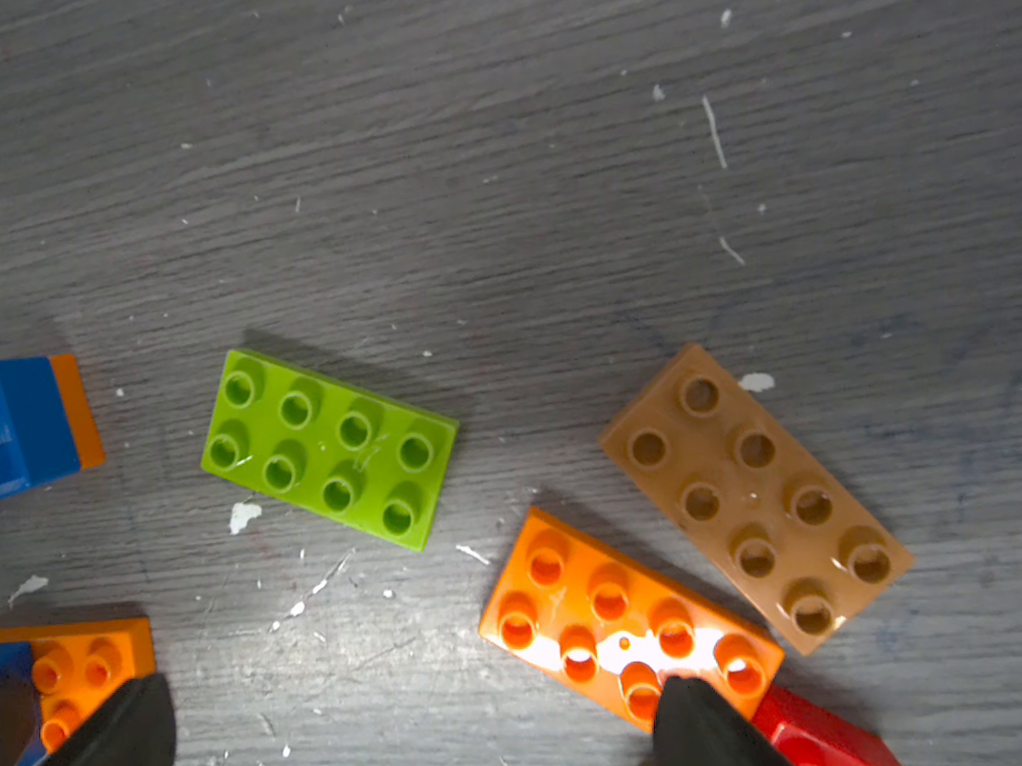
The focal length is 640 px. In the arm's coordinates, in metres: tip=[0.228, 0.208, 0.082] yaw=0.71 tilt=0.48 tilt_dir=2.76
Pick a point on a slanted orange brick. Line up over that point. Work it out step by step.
Slanted orange brick: pixel (583, 614)
Going straight down, the gripper lands at: (503, 543)
Error right in the image ≈ 0.021 m
Error up in the image ≈ -0.011 m
Image right, in the arm's axes = (cos(yaw), sin(yaw)) = (cos(0.71), sin(0.71)) = (0.758, 0.652)
Image up, in the arm's axes = (-sin(yaw), cos(yaw)) = (-0.652, 0.758)
Move = error right · image right + error up · image up = 0.021 · (0.758, 0.652) + (-0.011) · (-0.652, 0.758) = (0.023, 0.005) m
Target = tip + move = (0.228, 0.208) + (0.023, 0.005) = (0.251, 0.213) m
Length of the move = √(0.023² + 0.005²) = 0.024 m
Lined up to begin with (within 0.02 m)? 0.024 ≥ 0.02, so no
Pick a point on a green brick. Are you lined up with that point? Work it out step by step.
Green brick: pixel (316, 443)
Going straight down, the gripper lands at: (503, 543)
Error right in the image ≈ -0.046 m
Error up in the image ≈ 0.023 m
Image right, in the arm's axes = (cos(yaw), sin(yaw)) = (cos(0.71), sin(0.71)) = (0.758, 0.652)
Image up, in the arm's axes = (-sin(yaw), cos(yaw)) = (-0.652, 0.758)
Move = error right · image right + error up · image up = -0.046 · (0.758, 0.652) + 0.023 · (-0.652, 0.758) = (-0.050, -0.013) m
Target = tip + move = (0.228, 0.208) + (-0.050, -0.013) = (0.178, 0.195) m
Length of the move = √((-0.050)² + (-0.013)²) = 0.052 m
Lined up (within 0.02 m)? 0.052 ≥ 0.02, so no
